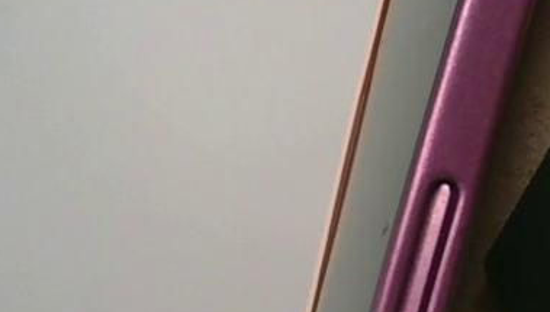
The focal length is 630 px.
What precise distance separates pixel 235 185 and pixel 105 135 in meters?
0.098

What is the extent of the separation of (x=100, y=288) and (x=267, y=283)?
0.119 metres

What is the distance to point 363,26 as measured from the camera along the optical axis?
393 mm

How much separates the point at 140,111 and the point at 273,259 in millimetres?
133

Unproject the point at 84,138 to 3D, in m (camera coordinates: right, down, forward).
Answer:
(-0.129, -0.011, 0.438)

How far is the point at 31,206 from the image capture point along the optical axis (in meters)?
0.446

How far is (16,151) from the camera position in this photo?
0.450m

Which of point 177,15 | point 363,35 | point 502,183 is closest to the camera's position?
point 502,183

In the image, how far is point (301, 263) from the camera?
1.305ft

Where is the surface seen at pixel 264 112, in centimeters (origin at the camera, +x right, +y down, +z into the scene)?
(-0.6, -2.7, 40.7)

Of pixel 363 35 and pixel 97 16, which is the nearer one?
pixel 363 35

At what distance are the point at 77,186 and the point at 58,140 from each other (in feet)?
0.114

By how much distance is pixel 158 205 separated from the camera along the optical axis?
42.3 centimetres

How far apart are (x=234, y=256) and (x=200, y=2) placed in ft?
0.546

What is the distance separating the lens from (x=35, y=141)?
44.7 centimetres

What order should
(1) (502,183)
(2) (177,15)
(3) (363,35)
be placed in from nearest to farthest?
(1) (502,183) → (3) (363,35) → (2) (177,15)

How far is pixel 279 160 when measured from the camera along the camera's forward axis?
40.3cm

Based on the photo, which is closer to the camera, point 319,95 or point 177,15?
point 319,95

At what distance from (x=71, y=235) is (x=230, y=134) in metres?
0.133

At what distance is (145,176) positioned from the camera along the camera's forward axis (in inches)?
16.76

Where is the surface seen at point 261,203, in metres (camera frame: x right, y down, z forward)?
(-0.008, 0.031, 0.405)

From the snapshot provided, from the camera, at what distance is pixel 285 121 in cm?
40.3
